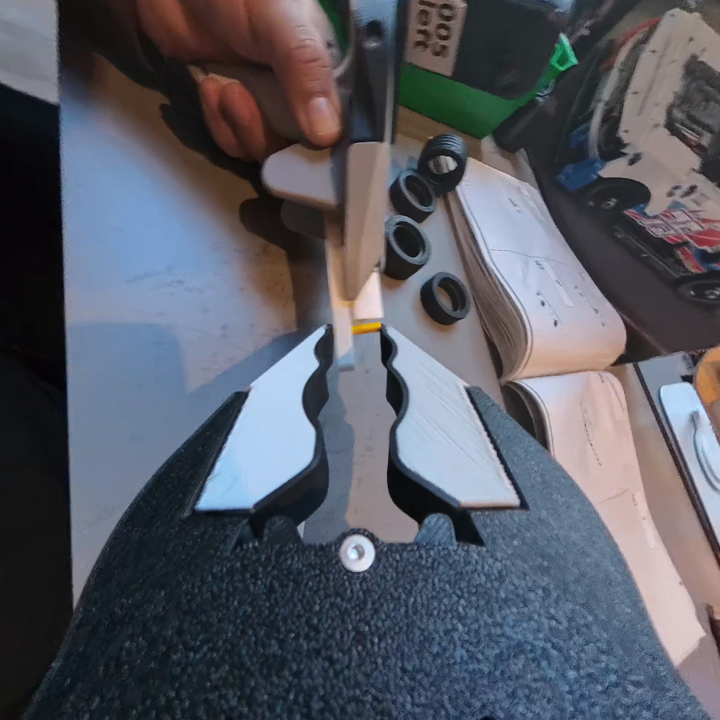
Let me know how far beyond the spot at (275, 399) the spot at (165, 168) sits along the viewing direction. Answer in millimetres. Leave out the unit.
79
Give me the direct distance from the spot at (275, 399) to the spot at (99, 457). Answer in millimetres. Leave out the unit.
90
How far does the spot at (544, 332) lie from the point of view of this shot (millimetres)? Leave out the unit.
252
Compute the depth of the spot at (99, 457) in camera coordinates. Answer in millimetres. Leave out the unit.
122
